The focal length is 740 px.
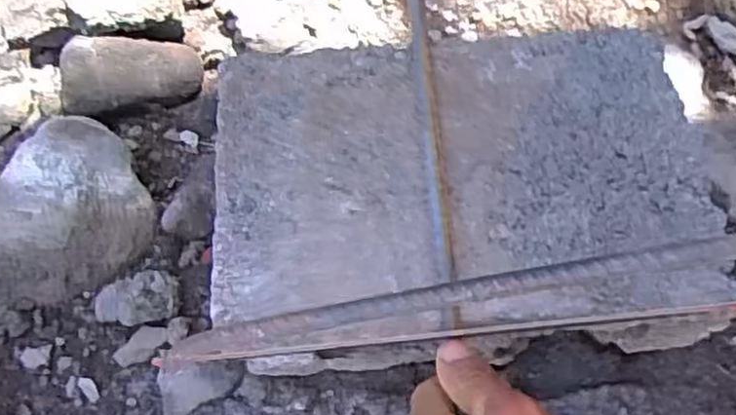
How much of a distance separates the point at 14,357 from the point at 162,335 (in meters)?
0.104

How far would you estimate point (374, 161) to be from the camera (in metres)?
0.419

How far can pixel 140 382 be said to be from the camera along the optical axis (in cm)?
50.6

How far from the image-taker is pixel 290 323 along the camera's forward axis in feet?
1.091

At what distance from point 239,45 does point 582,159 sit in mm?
317

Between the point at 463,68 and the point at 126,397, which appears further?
the point at 126,397

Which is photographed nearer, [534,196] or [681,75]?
[534,196]

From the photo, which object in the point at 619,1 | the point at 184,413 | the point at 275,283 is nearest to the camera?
the point at 275,283

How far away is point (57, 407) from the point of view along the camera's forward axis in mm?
503

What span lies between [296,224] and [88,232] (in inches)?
7.47

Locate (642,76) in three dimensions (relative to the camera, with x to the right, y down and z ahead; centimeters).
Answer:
(15.9, -7.6, 42.5)

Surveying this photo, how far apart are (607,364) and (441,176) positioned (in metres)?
0.189

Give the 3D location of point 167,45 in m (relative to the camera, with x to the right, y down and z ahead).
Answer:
(-0.156, -0.126, 0.591)

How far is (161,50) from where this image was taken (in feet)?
1.934

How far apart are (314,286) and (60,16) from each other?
0.335m

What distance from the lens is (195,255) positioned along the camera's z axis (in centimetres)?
53.9

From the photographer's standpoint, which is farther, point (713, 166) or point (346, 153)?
point (713, 166)

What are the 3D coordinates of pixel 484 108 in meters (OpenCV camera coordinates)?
(0.067, -0.057, 0.428)

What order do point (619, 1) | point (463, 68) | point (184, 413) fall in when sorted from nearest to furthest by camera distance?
1. point (463, 68)
2. point (184, 413)
3. point (619, 1)

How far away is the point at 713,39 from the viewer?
0.603m

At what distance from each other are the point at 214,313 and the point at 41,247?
18.0 centimetres

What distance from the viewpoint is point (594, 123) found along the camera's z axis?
1.367 ft

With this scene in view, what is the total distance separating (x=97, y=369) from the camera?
1.685 feet
